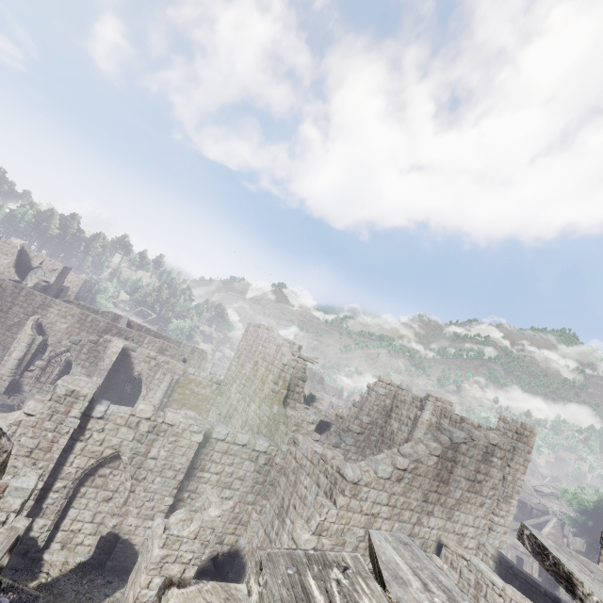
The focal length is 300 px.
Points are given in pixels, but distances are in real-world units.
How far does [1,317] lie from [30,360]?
547 centimetres

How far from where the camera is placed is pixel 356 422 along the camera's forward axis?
23.1 metres

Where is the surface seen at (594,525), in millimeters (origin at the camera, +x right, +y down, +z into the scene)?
(38512, 29363, 39562)

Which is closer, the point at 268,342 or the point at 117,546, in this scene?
the point at 117,546

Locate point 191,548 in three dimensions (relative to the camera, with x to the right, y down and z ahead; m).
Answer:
(-3.04, 6.84, 8.34)

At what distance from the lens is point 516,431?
1528cm

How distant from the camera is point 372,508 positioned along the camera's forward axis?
11508mm

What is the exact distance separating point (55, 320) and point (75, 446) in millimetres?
19080

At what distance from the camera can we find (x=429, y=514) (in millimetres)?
12883

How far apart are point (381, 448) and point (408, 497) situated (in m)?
10.3

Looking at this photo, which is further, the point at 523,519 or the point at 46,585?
the point at 523,519

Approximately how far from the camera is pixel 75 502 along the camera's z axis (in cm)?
1180

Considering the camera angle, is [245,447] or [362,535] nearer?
[362,535]

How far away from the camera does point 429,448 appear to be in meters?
12.9

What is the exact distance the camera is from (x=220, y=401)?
2764 cm

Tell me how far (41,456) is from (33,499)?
1.51 meters

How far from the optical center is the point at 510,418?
1577cm

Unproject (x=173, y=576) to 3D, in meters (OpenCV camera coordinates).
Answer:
(-3.45, 7.42, 8.15)

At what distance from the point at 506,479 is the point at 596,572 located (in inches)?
630

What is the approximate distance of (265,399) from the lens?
1997 centimetres

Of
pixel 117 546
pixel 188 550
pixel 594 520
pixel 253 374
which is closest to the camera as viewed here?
pixel 188 550

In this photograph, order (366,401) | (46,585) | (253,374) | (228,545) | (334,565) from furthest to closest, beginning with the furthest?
(366,401) → (253,374) → (228,545) → (46,585) → (334,565)

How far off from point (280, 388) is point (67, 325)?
20.3m
